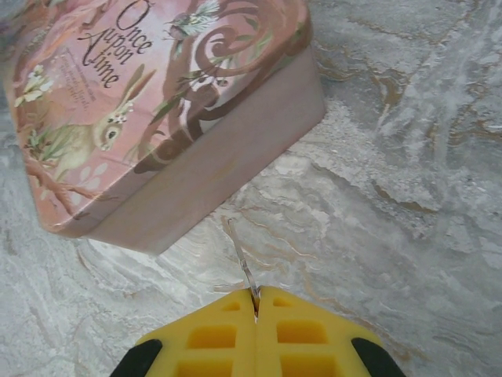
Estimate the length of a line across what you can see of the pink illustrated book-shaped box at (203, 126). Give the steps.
Real span ≈ 19.8 cm
Endpoints: (16, 126), (312, 126)
Apparent span = 312 - 16 = 296 px
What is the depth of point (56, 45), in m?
0.221
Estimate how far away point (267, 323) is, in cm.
7.0
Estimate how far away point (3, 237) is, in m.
0.296
